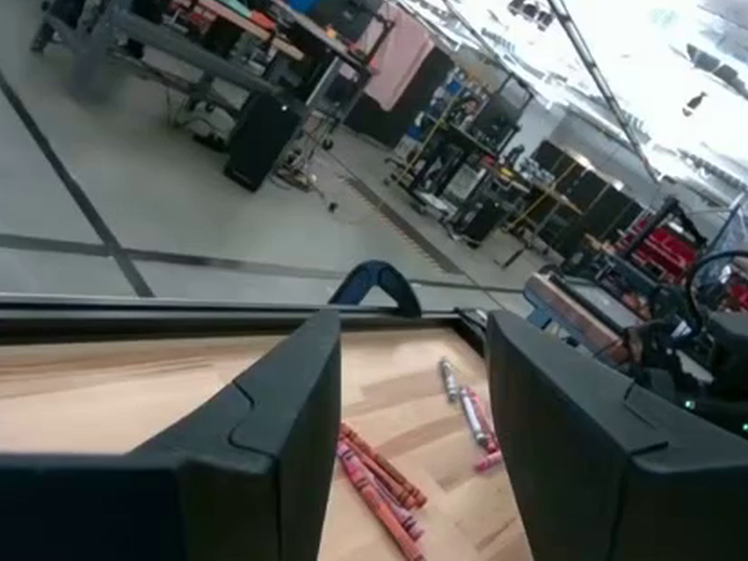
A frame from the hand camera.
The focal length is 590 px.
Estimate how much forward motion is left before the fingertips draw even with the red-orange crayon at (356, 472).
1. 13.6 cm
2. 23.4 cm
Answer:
2
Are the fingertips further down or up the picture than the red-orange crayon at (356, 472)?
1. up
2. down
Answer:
1
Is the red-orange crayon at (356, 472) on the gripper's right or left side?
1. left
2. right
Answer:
1
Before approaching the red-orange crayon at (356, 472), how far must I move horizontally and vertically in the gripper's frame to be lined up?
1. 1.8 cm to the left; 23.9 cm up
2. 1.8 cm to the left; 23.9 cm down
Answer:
2
